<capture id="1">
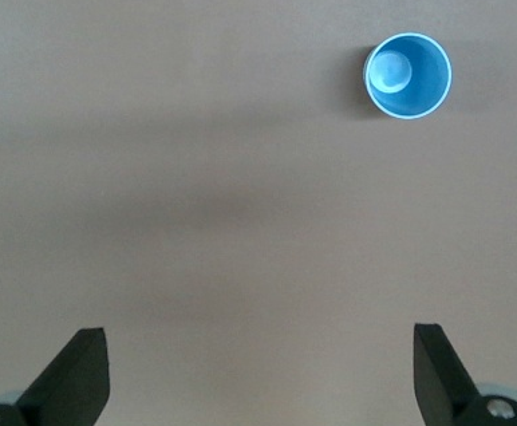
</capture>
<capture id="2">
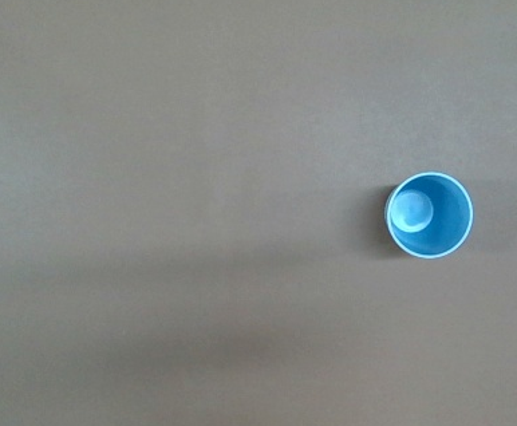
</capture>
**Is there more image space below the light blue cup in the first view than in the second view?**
Yes.

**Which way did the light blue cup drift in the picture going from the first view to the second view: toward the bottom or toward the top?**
Toward the bottom.

